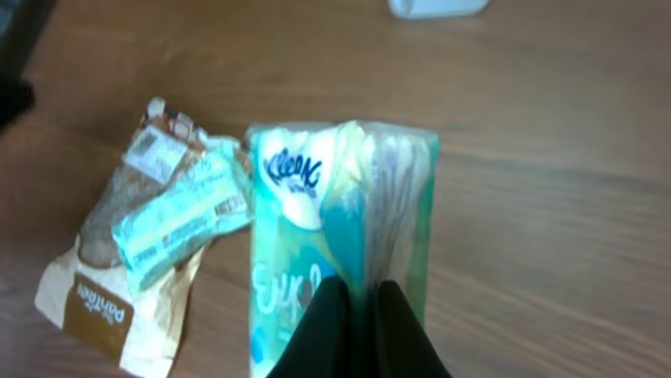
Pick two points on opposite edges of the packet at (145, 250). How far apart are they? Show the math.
Actual size ≈ 21.1 cm
Endpoints: (93, 346), (208, 137)
Apparent size = sqrt((208 - 93)^2 + (346 - 137)^2) = 239 px
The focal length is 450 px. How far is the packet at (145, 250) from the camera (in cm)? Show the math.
Distance from the camera = focal length * actual size / apparent size = 450 * 21.1 / 239 = 39.7 cm
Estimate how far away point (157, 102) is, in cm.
44.5
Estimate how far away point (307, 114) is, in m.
0.435
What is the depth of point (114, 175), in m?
0.417
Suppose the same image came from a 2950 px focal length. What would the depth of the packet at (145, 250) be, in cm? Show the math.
Distance from the camera = focal length * actual size / apparent size = 2950 * 21.1 / 239 = 260.4 cm
